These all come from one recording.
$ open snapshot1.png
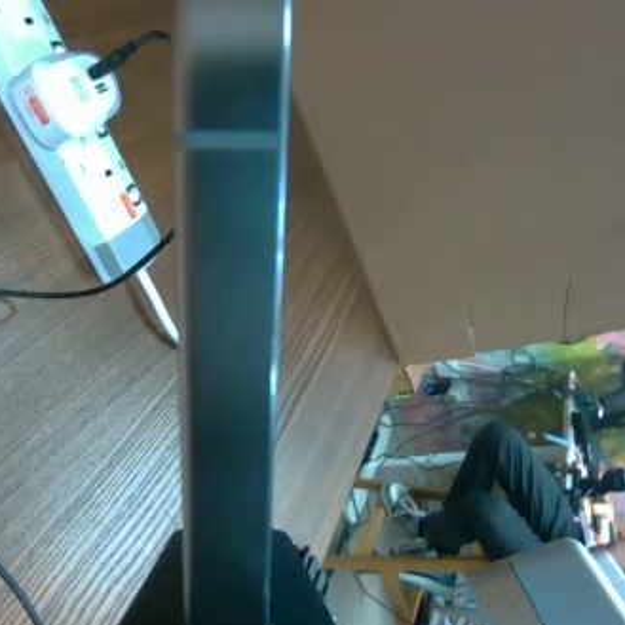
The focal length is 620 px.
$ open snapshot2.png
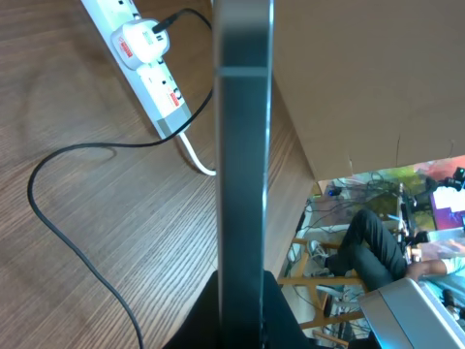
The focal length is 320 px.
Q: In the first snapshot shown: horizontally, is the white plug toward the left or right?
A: Left
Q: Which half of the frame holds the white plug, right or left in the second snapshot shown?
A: Left
